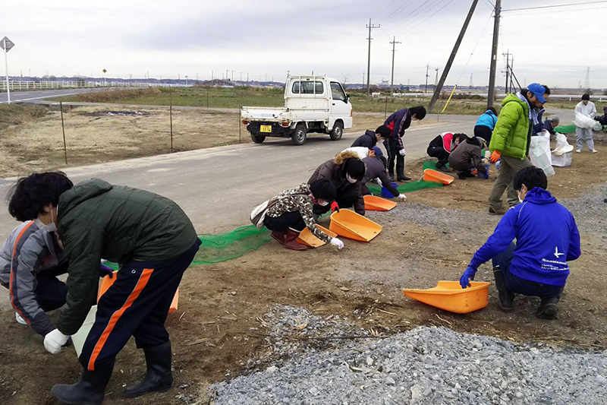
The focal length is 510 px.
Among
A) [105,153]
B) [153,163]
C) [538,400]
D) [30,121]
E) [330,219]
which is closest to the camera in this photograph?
[538,400]

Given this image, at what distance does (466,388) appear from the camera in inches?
104

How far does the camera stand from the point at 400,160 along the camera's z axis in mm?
9523

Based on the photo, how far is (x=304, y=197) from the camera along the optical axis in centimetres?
538

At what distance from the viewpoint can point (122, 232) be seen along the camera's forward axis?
8.26ft

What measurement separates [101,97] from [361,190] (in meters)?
39.5

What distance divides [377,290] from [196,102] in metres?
38.4

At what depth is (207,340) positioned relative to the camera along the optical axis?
3.55 meters

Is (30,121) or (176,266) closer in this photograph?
(176,266)

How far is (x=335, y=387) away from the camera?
269 centimetres

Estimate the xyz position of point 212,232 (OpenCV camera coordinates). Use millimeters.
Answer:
(-1122, 373, 6223)

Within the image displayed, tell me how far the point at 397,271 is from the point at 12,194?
11.4 ft

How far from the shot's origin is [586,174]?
36.2 ft

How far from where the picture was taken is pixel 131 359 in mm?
3275

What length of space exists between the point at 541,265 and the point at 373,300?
132cm

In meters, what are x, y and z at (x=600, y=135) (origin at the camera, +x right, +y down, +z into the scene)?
(10.74, -2.41, 18.33)

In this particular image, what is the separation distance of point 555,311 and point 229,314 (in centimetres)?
250

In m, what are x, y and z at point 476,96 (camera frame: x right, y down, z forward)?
(22.69, -13.86, 66.62)

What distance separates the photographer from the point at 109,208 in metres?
2.47

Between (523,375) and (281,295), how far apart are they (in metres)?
2.09

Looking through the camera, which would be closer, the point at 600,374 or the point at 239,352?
the point at 600,374

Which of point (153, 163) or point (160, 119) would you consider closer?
point (153, 163)

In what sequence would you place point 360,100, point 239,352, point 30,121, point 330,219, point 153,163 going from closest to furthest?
point 239,352, point 330,219, point 153,163, point 30,121, point 360,100
